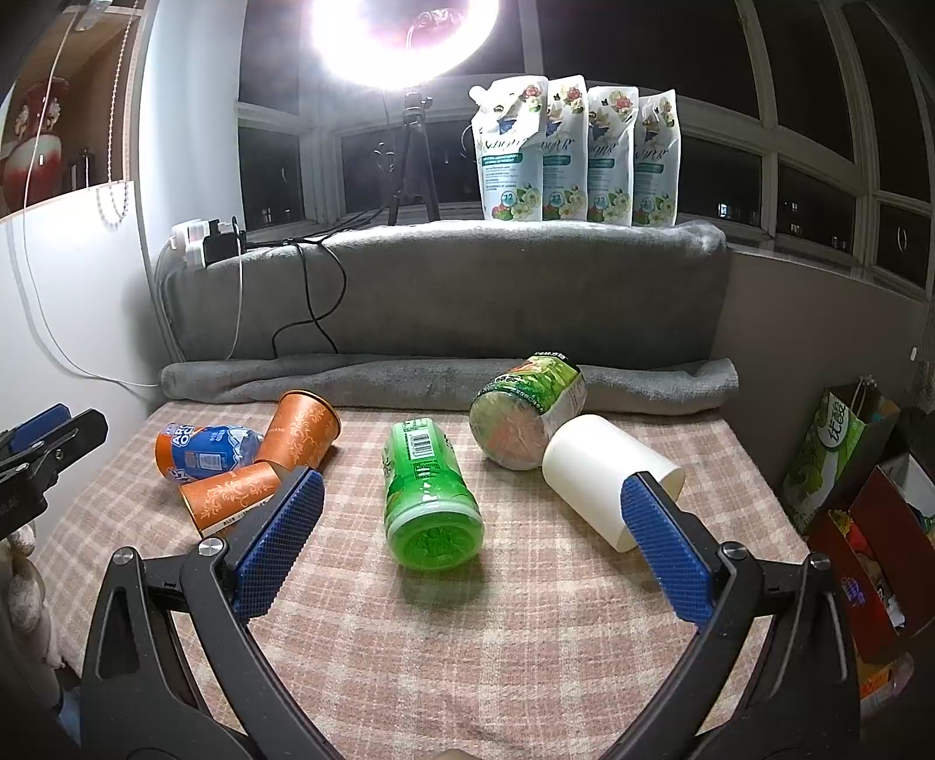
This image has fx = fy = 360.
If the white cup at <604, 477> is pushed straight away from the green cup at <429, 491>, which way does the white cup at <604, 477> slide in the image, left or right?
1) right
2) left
1
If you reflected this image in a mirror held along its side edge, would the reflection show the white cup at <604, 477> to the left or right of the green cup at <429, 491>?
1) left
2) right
1
